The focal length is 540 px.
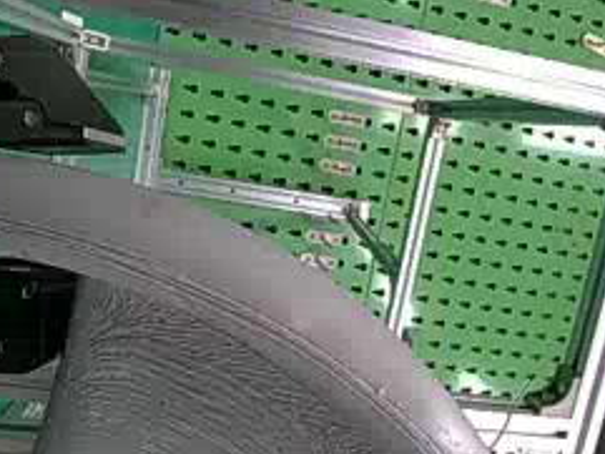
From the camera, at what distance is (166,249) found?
99 millimetres

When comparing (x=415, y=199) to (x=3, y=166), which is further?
(x=415, y=199)

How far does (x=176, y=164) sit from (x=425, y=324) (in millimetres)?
631

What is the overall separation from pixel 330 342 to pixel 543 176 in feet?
3.843

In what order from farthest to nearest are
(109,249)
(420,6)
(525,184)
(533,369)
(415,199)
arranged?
(533,369) → (525,184) → (420,6) → (415,199) → (109,249)

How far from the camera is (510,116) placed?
45.0 centimetres

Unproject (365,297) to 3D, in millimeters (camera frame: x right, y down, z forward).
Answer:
(137, 150, 1171)

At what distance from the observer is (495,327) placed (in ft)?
3.965

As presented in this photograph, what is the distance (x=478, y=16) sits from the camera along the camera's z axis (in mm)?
1063

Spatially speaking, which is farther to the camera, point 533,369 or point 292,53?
point 533,369

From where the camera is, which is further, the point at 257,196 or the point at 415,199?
the point at 257,196

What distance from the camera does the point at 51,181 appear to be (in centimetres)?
10.2

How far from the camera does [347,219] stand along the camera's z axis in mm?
1069

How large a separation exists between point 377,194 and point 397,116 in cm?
16.6

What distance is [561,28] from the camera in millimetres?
1079

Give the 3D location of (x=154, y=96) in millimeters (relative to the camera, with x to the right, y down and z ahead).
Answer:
(-272, -243, 1014)

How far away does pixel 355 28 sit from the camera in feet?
0.814

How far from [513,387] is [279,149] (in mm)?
769

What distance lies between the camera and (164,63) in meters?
0.671

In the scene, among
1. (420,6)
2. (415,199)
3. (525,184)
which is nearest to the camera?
(415,199)

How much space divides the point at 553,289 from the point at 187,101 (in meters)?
0.895

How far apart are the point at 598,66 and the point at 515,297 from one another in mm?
534

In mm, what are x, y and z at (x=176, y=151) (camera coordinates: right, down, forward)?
(-244, -149, 1079)
